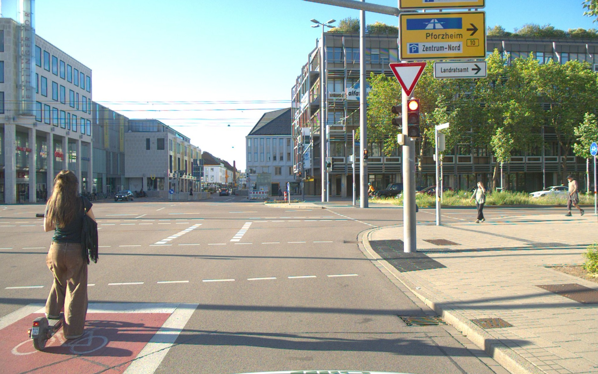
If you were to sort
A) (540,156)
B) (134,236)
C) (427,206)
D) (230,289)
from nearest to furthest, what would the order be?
(230,289)
(134,236)
(427,206)
(540,156)

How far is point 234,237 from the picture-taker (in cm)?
1429

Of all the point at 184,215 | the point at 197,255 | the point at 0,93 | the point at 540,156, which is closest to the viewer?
the point at 197,255

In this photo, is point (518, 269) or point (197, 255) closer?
point (518, 269)

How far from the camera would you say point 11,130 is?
60.2 metres

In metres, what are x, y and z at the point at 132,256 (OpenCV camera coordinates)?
(-3.56, 1.44, 10.43)

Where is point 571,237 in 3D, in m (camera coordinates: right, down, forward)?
(6.99, 1.34, 13.16)

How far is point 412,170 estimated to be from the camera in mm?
68008

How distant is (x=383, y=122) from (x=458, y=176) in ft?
56.0

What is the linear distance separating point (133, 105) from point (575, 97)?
6137 centimetres

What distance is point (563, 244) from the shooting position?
1180 cm

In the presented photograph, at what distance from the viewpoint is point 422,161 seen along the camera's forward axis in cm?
6840

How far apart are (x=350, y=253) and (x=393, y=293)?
394cm

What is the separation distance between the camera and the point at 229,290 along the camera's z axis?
7.21m

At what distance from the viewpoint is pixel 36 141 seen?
66.1 metres

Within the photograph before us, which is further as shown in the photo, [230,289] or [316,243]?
[316,243]

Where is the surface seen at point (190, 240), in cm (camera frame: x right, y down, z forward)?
(-307, 144, 1357)

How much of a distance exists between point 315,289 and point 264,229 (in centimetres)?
990

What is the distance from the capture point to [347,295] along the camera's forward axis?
695 centimetres

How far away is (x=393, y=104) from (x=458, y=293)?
52961 mm

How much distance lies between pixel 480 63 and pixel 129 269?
27.2ft

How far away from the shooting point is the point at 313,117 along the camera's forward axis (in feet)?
241
